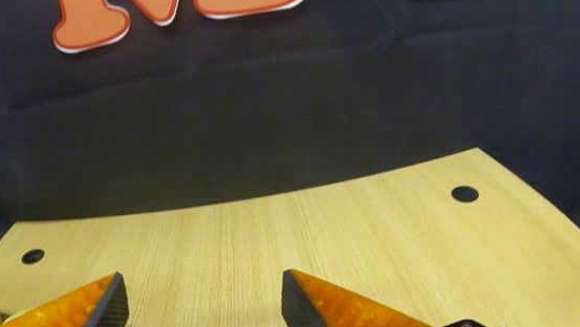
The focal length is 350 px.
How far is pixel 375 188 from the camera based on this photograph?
612mm

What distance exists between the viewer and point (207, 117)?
1.511ft

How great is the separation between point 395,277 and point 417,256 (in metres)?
0.054

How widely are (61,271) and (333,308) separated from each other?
1.686 feet

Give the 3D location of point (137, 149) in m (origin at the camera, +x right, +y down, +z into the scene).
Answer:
(-0.227, -0.022, 0.470)

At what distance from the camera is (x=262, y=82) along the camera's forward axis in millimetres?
444

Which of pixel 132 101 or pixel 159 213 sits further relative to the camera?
pixel 159 213

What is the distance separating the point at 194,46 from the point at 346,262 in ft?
1.276

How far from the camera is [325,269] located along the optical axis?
454 millimetres

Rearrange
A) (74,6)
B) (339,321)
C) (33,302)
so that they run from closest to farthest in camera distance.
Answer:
(339,321) < (74,6) < (33,302)

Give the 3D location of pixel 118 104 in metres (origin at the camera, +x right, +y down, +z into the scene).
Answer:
(-0.234, -0.091, 0.416)

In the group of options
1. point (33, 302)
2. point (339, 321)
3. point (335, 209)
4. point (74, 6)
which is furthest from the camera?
point (335, 209)

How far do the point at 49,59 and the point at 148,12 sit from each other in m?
0.161

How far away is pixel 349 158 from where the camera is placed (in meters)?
0.575

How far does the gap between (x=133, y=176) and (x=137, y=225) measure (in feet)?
0.388

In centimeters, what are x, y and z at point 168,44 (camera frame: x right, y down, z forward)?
(-14.7, -16.9, 37.9)

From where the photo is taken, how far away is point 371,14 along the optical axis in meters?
0.414

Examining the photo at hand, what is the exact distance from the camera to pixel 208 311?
0.391m

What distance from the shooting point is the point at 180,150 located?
0.488 meters

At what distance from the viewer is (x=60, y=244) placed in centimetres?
49.7

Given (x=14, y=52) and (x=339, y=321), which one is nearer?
(x=339, y=321)

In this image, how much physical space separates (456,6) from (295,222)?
0.467 m

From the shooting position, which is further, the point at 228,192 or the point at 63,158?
the point at 228,192
